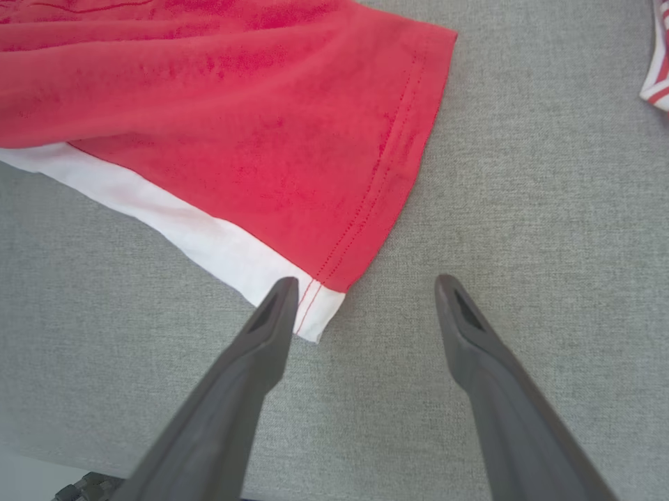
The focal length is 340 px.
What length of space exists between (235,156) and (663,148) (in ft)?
0.68

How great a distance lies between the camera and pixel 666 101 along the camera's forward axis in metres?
0.13

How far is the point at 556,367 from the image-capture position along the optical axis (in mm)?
136

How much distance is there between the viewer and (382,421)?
6.05 inches

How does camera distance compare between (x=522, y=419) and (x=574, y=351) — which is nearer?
(x=522, y=419)

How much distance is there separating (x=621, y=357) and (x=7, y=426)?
34.1cm

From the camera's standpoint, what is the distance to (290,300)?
0.337ft

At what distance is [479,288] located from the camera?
0.15 meters

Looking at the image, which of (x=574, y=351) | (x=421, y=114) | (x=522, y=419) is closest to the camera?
(x=522, y=419)

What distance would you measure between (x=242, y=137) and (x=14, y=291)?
172 millimetres

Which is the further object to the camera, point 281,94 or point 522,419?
point 281,94

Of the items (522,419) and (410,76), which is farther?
(410,76)

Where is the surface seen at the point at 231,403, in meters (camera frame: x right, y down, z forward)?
(-0.021, 0.031, 0.069)

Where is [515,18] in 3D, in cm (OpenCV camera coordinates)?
(9.1, -11.8, 16.7)

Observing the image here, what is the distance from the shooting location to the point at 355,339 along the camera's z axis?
6.36 inches

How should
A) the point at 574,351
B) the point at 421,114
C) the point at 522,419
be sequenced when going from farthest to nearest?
the point at 421,114 → the point at 574,351 → the point at 522,419

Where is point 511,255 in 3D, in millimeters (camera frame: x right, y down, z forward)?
(80, 2, 147)

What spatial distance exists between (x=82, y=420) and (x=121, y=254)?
0.10 m

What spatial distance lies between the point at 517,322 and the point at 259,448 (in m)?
0.14

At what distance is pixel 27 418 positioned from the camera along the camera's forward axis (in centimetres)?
21.0

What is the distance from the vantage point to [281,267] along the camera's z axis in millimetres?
179

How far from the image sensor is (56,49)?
0.20 metres

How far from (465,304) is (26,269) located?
256 mm
